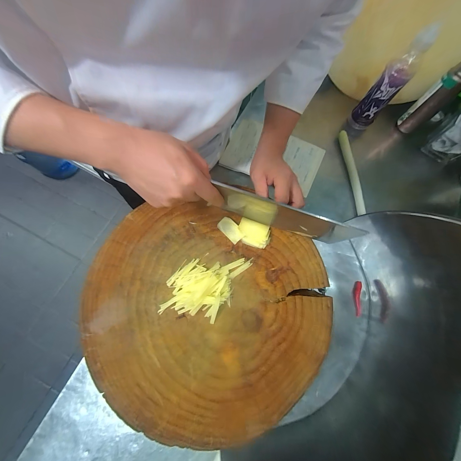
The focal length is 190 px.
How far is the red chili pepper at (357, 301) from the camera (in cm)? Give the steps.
Opposite edges: (357, 281), (356, 316)
Physical size ≈ 8.4 cm
Apparent size = √((357 − 356)² + (316 − 281)²) = 35 px
Distance = focal length × physical size / apparent size = 190 × 8.4 / 35 = 45.6 cm
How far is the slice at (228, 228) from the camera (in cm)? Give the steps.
Opposite edges: (221, 219), (241, 240)
Physical size ≈ 5.3 cm
Apparent size = √((241 − 221)² + (240 − 219)²) = 29 px
Distance = focal length × physical size / apparent size = 190 × 5.3 / 29 = 34.7 cm
